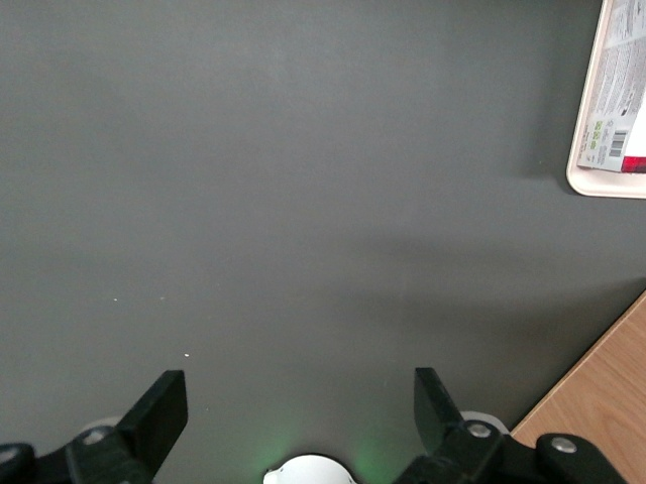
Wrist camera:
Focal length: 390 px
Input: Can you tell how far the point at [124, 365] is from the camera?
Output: approximately 682 mm
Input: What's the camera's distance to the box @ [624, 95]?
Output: approximately 431 mm
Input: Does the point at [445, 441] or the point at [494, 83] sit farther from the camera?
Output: the point at [494, 83]
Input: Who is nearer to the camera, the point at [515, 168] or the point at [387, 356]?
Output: the point at [515, 168]
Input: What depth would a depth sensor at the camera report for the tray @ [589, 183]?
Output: approximately 515 mm
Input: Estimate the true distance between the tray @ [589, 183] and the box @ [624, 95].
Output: approximately 120 mm
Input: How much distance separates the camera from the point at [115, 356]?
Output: approximately 679 mm
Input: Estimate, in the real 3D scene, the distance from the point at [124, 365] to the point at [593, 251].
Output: approximately 768 mm
